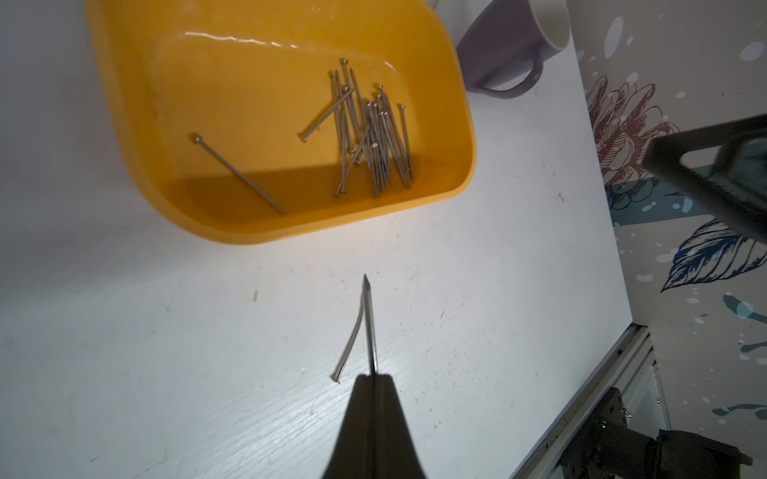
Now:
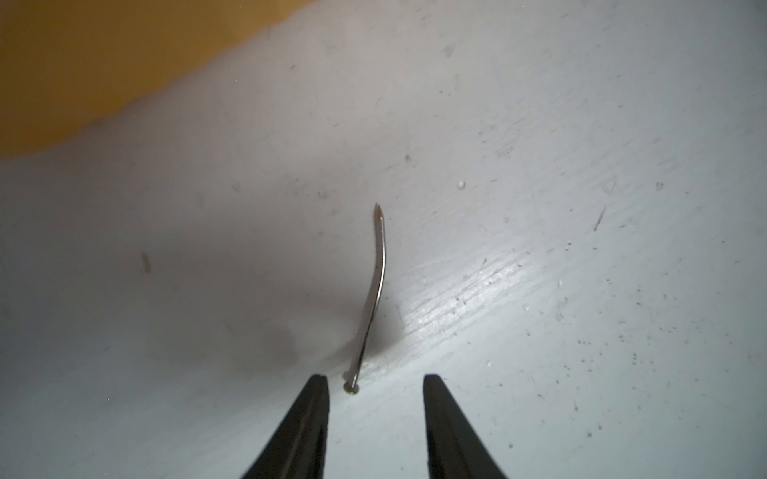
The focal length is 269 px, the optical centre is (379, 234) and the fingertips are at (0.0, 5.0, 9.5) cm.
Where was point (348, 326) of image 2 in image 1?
[340, 347]
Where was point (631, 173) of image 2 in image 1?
[453, 296]
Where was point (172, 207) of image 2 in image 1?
[277, 271]
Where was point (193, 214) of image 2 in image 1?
[286, 276]
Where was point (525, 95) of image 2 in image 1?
[421, 258]
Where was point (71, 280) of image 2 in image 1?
[214, 297]
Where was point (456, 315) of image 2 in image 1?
[386, 349]
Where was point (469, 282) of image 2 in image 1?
[393, 333]
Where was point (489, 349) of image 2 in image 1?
[398, 369]
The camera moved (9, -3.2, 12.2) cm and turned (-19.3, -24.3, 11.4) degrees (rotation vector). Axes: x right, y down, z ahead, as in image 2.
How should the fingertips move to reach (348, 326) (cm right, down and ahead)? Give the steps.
Match in image 1: (340, 347)
Lens distortion: small
Corrected for the turn = (340, 347) rotated by (19.3, 24.3, -11.4) degrees = (469, 246)
Disparity in x = 469 - 348 = 121 px
Pixels from centre = 469 - 379 = 90 px
Depth = (focal length · move right - pixels from centre · move ahead) / disparity = (269 · 9 - 90 · 12.2) / 121 = (2421 - 1098) / 121 = 1323 / 121 = 10.9 cm
Right of the camera ≈ -1.3 cm
Down from the camera ≈ 3.5 cm
From the fingertips = (right, down, depth) - fingertips = (-1.3, 3.5, 10.9) - (0.0, 5.0, 9.5) = (-1.3, -1.5, 1.4) cm
Between the fingers? no
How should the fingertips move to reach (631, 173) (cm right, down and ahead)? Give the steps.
Match in image 1: (453, 296)
Lens distortion: small, but non-square pixels can throw off triangulation
Depth by eye ≈ 11.9 cm
Right of the camera ≈ 11.2 cm
Down from the camera ≈ -2.5 cm
From the fingertips = (right, down, depth) - fingertips = (11.2, -2.5, 11.9) - (0.0, 5.0, 9.5) = (11.2, -7.5, 2.4) cm
Between the fingers? no
